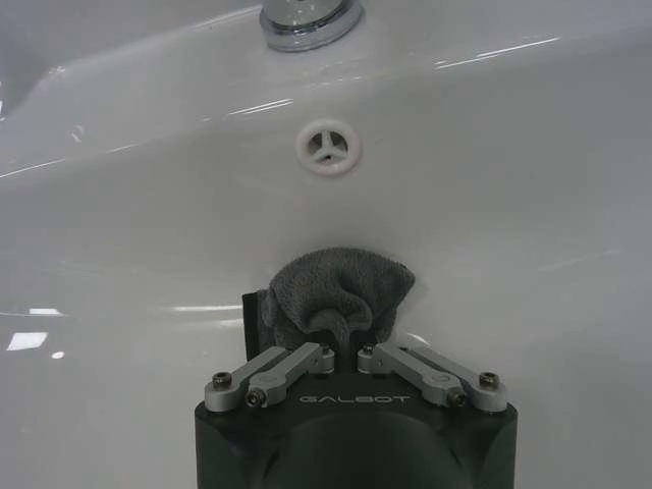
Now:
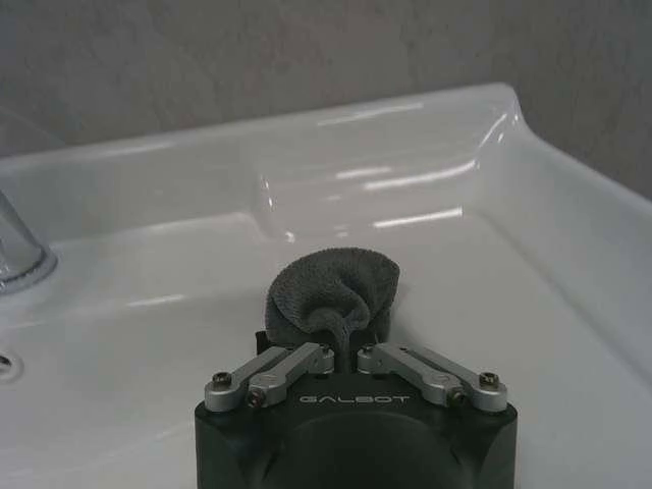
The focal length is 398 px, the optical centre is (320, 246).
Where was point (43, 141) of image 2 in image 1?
out of view
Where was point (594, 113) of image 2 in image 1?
out of view
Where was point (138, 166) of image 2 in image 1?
out of view
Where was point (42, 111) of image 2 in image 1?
out of view
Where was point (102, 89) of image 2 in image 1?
out of view
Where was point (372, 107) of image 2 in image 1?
out of view
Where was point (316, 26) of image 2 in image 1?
out of view
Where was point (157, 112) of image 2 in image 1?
out of view
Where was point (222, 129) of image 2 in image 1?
out of view
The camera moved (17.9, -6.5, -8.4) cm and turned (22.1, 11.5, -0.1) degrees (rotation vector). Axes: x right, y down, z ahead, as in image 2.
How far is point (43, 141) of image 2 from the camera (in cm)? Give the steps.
Match in image 1: out of view, so can't triangulate
Depth ≈ 29.9 cm
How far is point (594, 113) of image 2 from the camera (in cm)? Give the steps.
Match in image 1: out of view, so can't triangulate
Depth ≈ 35.5 cm
